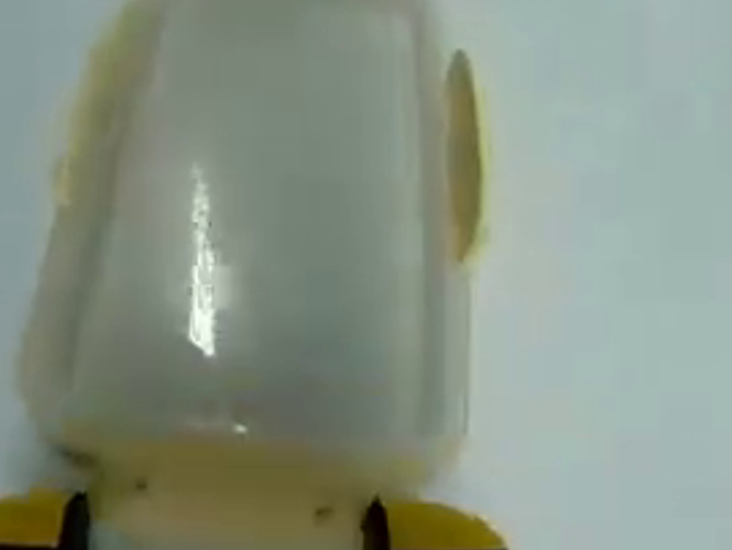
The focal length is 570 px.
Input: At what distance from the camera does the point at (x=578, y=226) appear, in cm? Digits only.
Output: 18.5
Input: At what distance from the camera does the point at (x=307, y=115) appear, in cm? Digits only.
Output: 16.7
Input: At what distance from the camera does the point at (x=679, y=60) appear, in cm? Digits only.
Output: 25.0
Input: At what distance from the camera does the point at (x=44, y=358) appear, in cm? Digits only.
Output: 12.3
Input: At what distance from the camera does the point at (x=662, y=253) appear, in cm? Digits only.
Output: 19.3
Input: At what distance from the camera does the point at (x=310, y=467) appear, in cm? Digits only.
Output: 12.1
